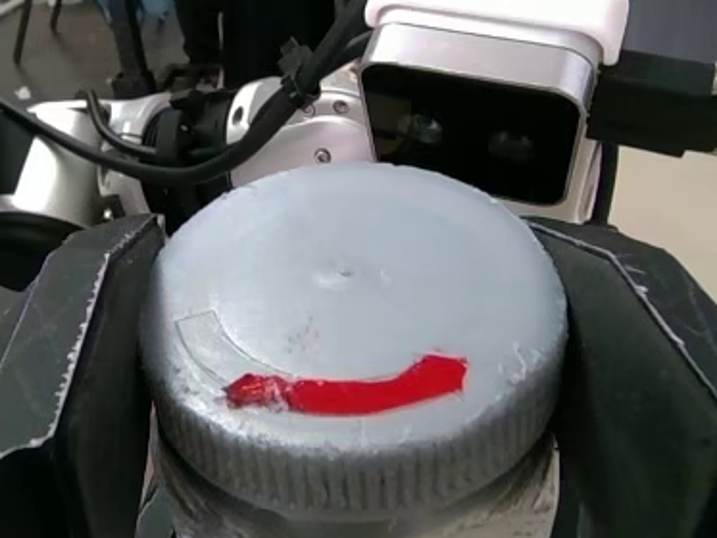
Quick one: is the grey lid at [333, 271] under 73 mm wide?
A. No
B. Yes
B. Yes
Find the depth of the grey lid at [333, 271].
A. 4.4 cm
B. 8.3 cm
B. 8.3 cm
